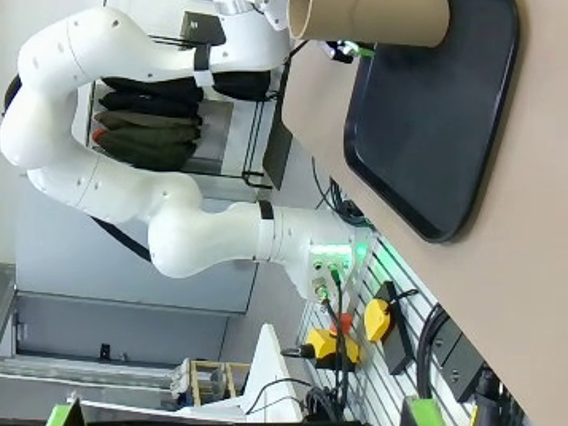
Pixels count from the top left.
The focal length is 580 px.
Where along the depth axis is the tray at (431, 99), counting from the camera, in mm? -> 606 mm.
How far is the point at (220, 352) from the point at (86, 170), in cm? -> 444.3 cm.
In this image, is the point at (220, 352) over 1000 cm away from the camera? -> No.
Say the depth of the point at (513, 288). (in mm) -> 445 mm.
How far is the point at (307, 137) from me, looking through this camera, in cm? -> 101.7 cm.
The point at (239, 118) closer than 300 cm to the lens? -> No.
